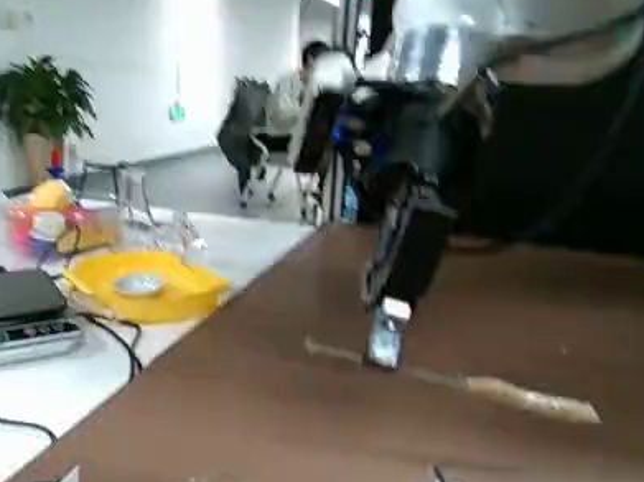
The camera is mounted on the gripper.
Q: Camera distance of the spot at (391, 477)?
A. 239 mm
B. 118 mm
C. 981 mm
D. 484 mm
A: D
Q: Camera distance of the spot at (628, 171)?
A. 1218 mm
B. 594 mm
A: A
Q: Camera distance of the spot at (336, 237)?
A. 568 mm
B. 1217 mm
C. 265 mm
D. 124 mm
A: B
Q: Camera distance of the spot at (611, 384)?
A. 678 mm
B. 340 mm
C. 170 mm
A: A
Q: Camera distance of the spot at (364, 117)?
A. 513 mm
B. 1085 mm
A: A
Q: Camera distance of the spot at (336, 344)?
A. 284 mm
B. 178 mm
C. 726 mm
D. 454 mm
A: C
